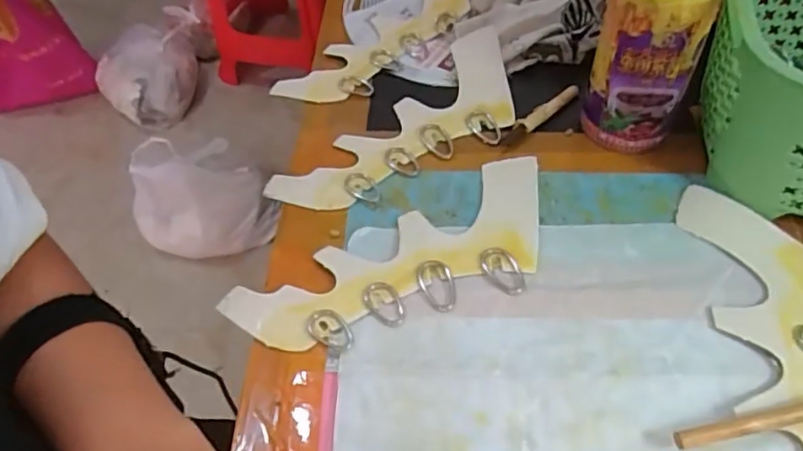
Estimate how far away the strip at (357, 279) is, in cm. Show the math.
Endpoints: (225, 317), (537, 163)
True size ≈ 21.6 cm
Size in the image = √((537 − 225)² + (317 − 163)²) = 348 px
Focal length ≈ 600 px
Depth = focal length × true size ÷ size in the image = 600 × 21.6 ÷ 348 = 37.2 cm
